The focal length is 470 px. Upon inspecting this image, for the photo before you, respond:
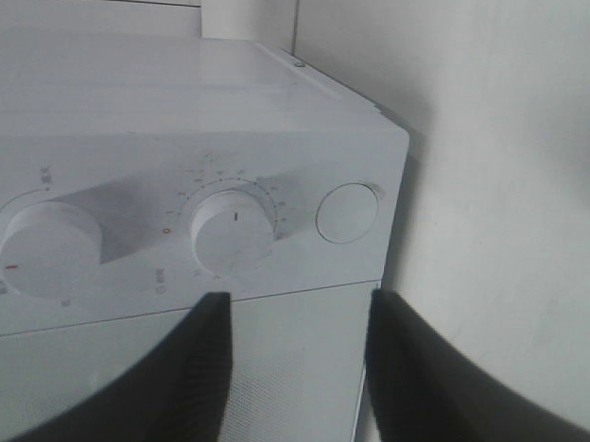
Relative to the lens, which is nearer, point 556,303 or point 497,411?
point 497,411

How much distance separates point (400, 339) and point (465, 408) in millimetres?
23

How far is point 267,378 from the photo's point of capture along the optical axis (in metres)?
0.28

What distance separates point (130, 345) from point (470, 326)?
16.8cm

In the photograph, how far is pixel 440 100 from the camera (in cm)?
24.0

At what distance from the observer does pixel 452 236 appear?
0.24m

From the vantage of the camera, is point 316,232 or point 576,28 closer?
point 576,28

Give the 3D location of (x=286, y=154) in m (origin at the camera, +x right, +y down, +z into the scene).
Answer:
(-0.004, -0.031, 0.219)

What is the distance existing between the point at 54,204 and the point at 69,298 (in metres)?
0.05

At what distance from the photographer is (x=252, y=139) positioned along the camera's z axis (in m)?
0.21

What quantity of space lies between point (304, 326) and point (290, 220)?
0.07 meters

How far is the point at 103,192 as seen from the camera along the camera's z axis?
201 millimetres

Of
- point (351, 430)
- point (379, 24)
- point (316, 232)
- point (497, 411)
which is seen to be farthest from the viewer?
point (351, 430)

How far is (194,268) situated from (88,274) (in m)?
0.05

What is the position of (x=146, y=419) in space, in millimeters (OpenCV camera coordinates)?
(-21, 27, 67)

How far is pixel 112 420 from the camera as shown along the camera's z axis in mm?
67

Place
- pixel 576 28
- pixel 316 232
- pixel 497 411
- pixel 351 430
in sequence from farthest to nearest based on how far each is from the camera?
pixel 351 430, pixel 316 232, pixel 576 28, pixel 497 411

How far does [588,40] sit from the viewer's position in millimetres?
160

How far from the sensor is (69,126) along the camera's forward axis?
194 mm

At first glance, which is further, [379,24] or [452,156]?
[379,24]

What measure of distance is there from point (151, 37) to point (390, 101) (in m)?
0.26

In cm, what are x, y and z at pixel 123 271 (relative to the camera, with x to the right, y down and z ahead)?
(-7.9, 2.3, 22.1)

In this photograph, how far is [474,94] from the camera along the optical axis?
8.49 inches
